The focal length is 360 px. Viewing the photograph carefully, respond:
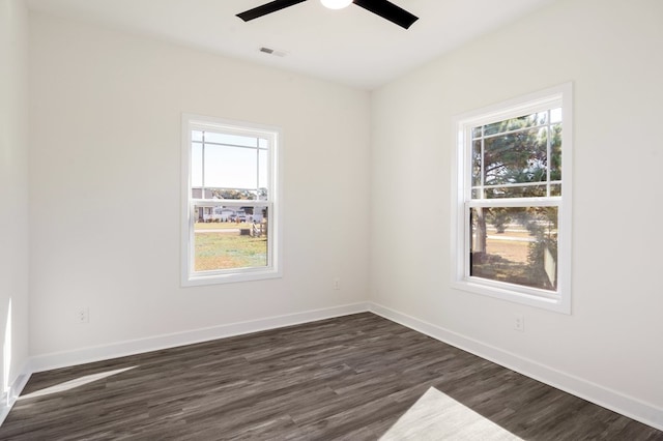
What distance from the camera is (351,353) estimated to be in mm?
3260

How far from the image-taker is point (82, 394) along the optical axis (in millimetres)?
2486

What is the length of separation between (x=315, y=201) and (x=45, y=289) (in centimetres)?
263

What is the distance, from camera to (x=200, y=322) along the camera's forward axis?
11.6 feet

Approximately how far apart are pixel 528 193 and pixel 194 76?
127 inches

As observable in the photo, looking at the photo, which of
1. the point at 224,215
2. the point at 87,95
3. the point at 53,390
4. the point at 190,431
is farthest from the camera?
the point at 224,215

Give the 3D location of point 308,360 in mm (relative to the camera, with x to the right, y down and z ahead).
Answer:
(-201, 1212, 3090)

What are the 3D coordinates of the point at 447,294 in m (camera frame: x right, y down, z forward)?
(1.15, 0.74, 3.57)

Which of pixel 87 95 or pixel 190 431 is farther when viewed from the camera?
pixel 87 95

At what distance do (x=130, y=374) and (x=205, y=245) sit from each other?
131cm

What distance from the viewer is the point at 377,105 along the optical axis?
4.51 m

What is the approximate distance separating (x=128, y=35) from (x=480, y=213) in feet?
11.7

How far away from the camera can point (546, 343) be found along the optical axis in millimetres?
2730

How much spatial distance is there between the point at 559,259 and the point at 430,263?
128 cm

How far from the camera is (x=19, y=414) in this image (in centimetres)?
223

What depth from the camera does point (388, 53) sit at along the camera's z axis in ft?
11.5

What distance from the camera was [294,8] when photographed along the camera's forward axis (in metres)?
2.78

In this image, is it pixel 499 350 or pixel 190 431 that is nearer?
pixel 190 431

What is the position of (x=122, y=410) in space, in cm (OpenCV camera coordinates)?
(-134, 122, 230)

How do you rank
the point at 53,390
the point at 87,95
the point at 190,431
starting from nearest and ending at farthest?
1. the point at 190,431
2. the point at 53,390
3. the point at 87,95

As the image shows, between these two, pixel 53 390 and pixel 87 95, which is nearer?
pixel 53 390

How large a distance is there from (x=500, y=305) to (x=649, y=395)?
1060 mm

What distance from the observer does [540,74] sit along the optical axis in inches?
109
